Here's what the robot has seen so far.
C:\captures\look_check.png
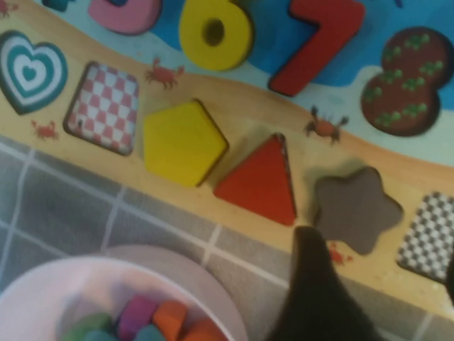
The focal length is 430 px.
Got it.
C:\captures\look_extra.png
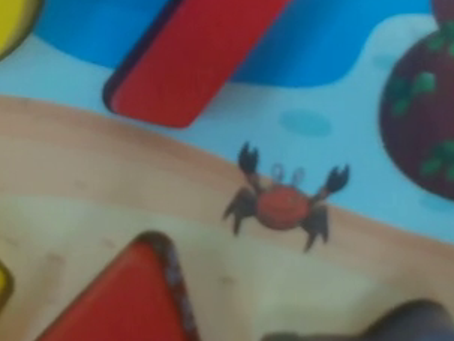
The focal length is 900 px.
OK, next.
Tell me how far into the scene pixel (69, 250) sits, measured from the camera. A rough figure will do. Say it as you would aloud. thirteen centimetres
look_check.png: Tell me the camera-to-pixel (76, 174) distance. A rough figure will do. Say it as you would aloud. twenty-one centimetres
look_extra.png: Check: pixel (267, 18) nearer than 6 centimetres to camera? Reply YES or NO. NO
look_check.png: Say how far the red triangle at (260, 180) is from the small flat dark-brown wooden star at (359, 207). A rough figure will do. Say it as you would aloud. four centimetres
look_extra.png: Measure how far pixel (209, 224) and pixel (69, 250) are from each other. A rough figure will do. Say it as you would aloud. two centimetres
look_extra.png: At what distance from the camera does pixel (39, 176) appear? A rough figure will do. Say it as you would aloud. thirteen centimetres
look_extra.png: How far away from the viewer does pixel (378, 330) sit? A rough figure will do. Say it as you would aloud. thirteen centimetres
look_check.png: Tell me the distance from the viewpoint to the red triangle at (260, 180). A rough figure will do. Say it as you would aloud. eighteen centimetres
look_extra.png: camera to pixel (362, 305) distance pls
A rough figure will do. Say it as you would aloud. thirteen centimetres
